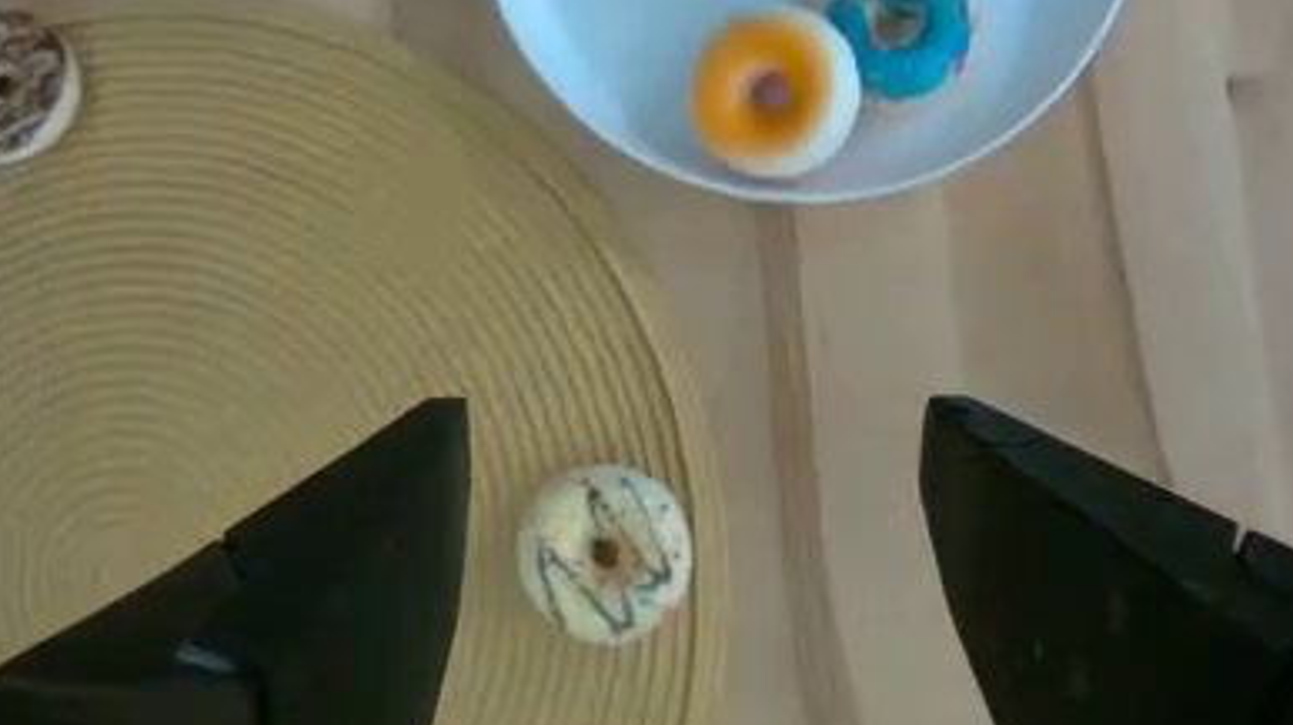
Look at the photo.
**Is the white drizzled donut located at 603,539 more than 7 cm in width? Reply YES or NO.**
NO

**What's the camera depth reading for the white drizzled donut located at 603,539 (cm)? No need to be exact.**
31 cm

